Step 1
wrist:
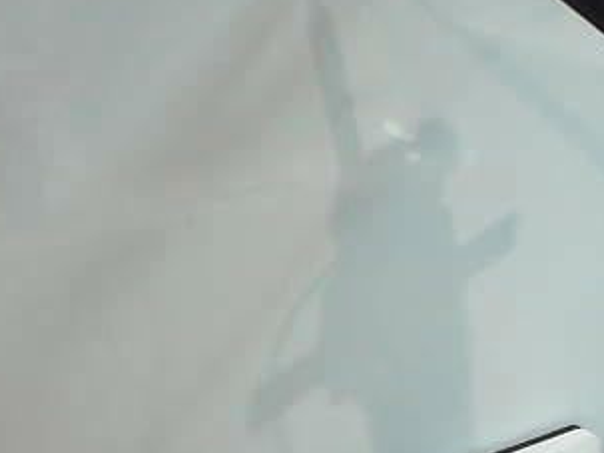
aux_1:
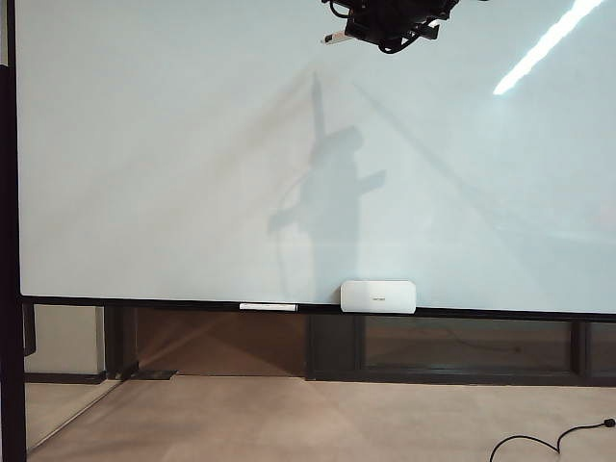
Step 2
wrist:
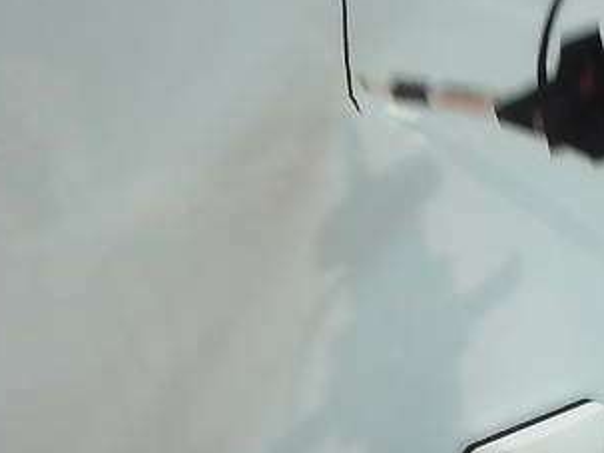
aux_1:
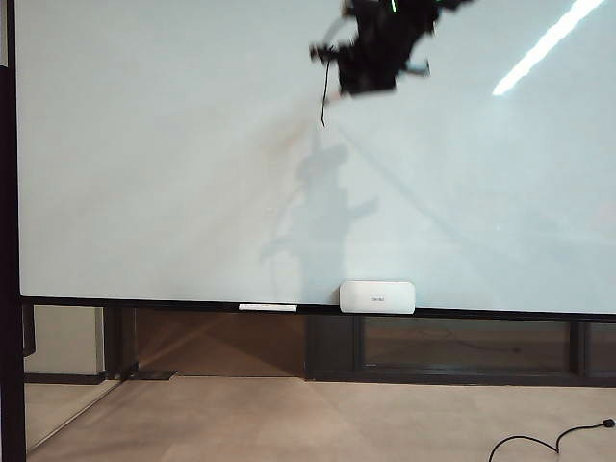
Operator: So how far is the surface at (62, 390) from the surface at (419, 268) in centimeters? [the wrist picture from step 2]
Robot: Close to 24.5 cm.
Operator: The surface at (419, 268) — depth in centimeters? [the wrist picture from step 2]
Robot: 63.4 cm, roughly.
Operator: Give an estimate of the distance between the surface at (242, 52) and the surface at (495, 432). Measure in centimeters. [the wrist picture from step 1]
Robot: Estimated: 35.2 cm.
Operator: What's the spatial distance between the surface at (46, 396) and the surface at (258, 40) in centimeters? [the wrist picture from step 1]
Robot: I get 25.3 cm.
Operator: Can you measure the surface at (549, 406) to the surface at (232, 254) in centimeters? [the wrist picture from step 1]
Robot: Best guess: 29.4 cm.
